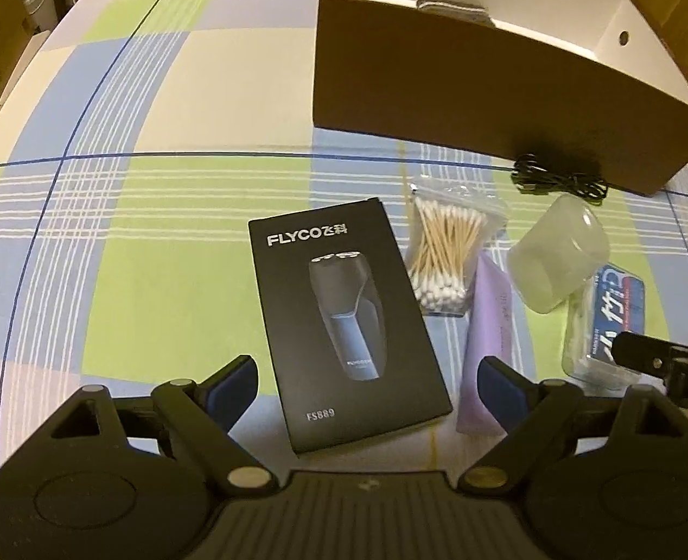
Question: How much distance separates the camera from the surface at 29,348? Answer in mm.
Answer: About 215 millimeters from the camera.

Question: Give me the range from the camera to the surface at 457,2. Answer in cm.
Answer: Maybe 37.8 centimeters.

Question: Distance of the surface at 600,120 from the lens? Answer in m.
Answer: 0.246 meters.

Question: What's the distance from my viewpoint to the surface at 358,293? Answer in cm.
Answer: The depth is 20.6 centimeters.

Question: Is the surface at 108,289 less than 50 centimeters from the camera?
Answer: yes

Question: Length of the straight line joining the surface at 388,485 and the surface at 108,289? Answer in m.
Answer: Looks like 0.246 meters.

